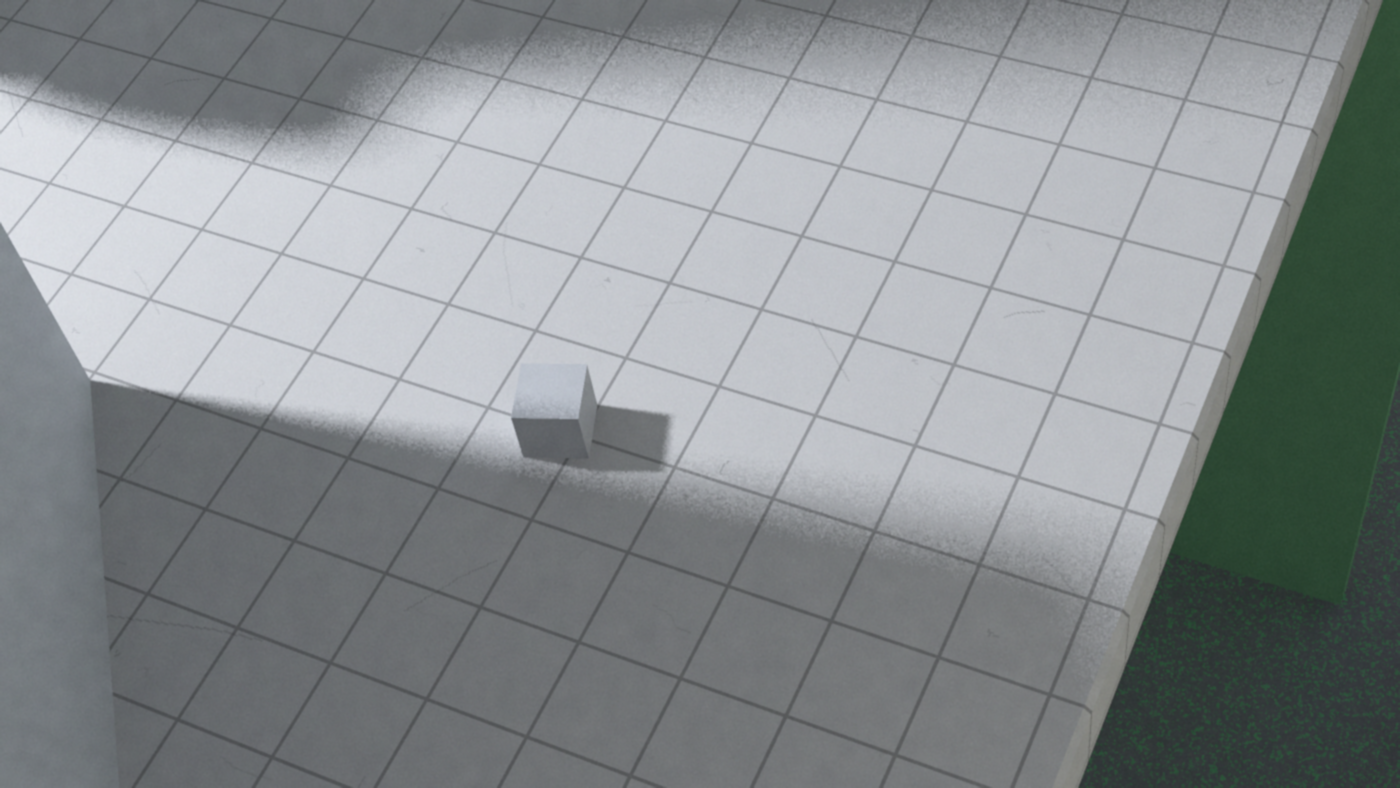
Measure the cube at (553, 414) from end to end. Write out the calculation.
Real size ≈ 2.6 cm
Edge pixels: (553, 457), (554, 364)
Size in pixels = sqrt((554 - 553)^2 + (457 - 364)^2) = 93 px
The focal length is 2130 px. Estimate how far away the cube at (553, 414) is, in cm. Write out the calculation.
Depth = focal length * real size / size in pixels = 2130 * 2.6 / 93 = 59.5 cm
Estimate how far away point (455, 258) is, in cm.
64.1
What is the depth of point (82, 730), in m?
0.53
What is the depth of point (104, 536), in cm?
59.4
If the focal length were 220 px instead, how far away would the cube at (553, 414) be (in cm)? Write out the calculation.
Depth = focal length * real size / size in pixels = 220 * 2.6 / 93 = 6.2 cm
